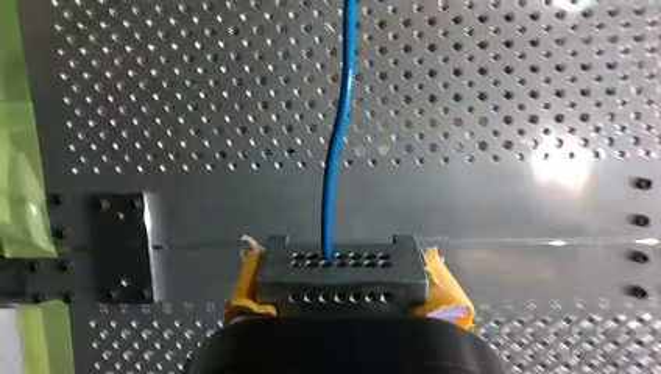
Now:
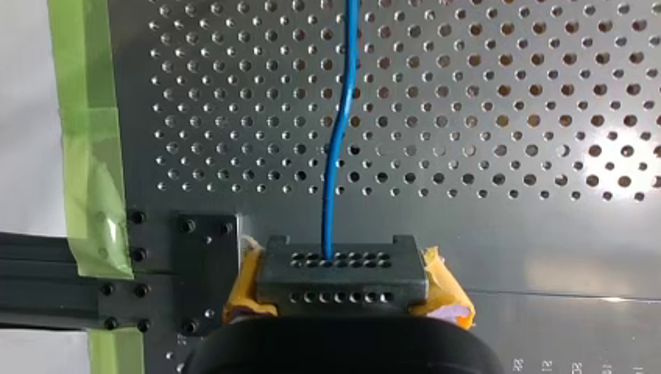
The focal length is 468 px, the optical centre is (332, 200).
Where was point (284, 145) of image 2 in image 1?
[184, 129]
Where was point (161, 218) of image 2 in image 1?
[77, 200]
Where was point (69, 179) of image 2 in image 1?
out of view
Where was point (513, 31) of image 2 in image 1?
[367, 26]
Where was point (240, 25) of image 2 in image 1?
[138, 25]
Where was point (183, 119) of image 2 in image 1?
[92, 109]
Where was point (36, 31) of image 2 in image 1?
out of view
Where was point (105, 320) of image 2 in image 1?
[31, 295]
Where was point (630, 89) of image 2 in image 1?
[463, 71]
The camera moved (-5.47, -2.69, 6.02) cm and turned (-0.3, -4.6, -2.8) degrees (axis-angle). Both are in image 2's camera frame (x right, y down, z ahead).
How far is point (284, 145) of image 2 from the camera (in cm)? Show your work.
In image 1: (184, 129)
Lens distortion: small
Corrected for the turn = (184, 129) rotated by (0.3, 4.6, 2.8) degrees = (228, 122)
Shift in x = 228 - 284 = -56 px
Pixels from centre = 228 - 332 = -104 px
Depth = (focal length · move right - pixels from centre · move ahead) / shift = (468 · (-5.47) - (-104) · 6.02) / (-56) = (-2559.96 - (-626.08)) / (-56) = -1933.88 / (-56) = 34.5 cm
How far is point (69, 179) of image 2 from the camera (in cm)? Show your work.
In image 1: out of view, so can't triangulate
Depth ≈ 37.4 cm
